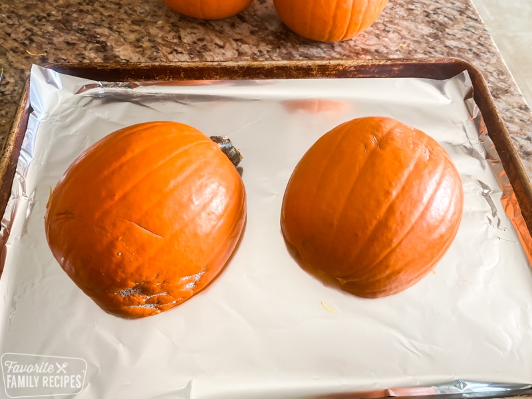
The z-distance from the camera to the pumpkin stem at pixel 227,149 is 21.5 inches.
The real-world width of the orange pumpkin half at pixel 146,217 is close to 6.1 inches.
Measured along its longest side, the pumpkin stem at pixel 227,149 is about 1.3 inches.
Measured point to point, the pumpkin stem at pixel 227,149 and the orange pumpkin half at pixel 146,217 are 5.5 inches apart.
